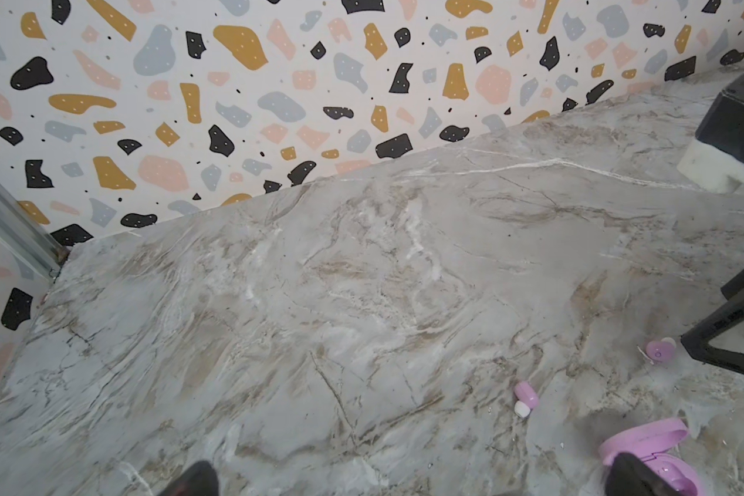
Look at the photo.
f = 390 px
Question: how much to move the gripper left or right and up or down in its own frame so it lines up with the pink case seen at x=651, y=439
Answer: 6.5 inches to the right, 5.3 inches down

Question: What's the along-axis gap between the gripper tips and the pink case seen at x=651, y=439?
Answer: About 4.9 inches

